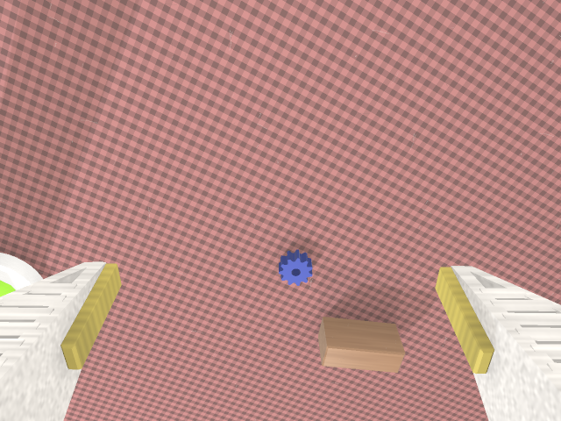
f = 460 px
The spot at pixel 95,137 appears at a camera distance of 38.6cm.
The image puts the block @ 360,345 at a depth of 45.7cm.
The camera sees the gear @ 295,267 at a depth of 43.8cm.
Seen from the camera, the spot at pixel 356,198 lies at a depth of 42.0cm.
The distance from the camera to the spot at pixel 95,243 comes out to 43.8cm.
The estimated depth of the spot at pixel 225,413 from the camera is 56.1cm.
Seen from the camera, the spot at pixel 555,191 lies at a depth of 42.0cm.
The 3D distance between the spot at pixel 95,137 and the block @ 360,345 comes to 31.7cm.
